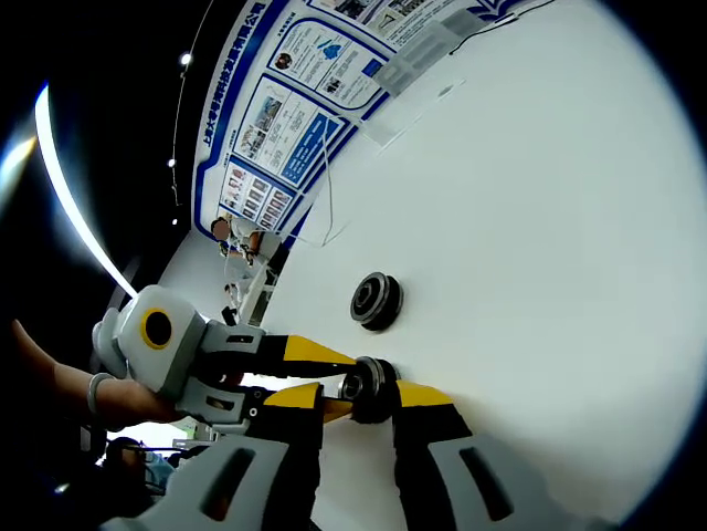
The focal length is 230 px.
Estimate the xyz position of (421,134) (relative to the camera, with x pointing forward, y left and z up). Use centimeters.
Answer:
(31.0, -9.9, 21.8)

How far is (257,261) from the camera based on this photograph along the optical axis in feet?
7.142

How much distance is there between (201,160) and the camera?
2487 mm

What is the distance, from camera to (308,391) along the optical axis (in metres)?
0.092

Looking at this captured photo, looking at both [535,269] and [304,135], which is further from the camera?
[304,135]

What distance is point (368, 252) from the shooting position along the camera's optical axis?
259mm

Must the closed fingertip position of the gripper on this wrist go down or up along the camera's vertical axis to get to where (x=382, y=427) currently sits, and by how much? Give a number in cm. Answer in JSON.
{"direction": "down", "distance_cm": 3.0}

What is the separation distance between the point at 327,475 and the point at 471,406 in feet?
0.405

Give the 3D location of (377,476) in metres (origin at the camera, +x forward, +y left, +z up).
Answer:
(0.097, -0.011, -0.116)

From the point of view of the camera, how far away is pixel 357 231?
1.062 feet

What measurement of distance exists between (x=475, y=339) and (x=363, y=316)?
0.270 ft

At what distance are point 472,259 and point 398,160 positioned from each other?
0.871 feet

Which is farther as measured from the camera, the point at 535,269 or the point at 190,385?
the point at 190,385

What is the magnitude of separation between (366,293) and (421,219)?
83mm

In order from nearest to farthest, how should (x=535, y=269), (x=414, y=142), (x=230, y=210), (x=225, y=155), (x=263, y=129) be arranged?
(x=535, y=269), (x=414, y=142), (x=263, y=129), (x=225, y=155), (x=230, y=210)

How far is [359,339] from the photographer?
0.190 metres

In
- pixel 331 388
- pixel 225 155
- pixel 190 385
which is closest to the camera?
pixel 190 385

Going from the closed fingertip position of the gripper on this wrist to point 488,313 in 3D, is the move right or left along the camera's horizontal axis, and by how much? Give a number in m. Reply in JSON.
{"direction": "right", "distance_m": 0.061}

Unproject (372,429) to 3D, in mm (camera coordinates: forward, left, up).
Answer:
(124, -9, -97)

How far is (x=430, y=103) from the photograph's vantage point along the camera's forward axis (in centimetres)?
35.8

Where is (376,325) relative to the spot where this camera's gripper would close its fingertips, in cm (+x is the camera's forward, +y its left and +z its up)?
(4.1, -0.9, 2.5)

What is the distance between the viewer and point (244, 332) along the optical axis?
0.516ft

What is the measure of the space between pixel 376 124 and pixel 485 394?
494 millimetres

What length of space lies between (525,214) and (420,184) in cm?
14.6

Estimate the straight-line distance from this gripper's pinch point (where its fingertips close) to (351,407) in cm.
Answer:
1.8

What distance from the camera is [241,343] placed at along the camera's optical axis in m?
0.149

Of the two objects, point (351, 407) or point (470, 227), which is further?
point (470, 227)
